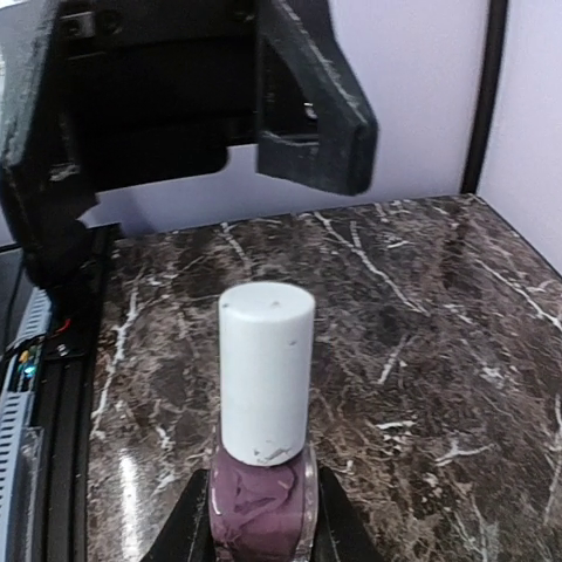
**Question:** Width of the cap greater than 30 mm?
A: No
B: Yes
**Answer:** A

